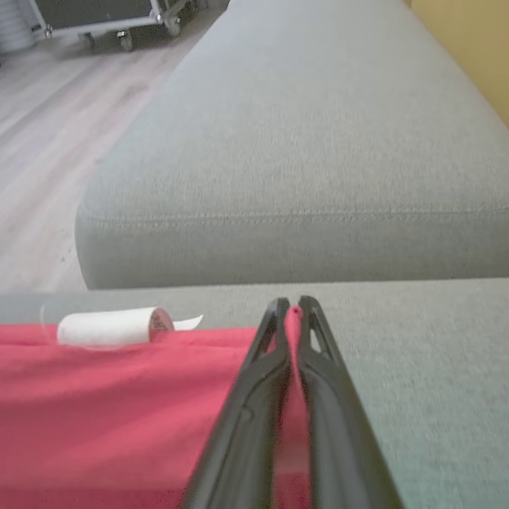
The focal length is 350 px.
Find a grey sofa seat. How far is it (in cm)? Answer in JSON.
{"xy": [315, 162], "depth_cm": 38.1}
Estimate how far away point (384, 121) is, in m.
0.421
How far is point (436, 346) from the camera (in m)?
0.205
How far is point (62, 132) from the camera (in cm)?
135.7
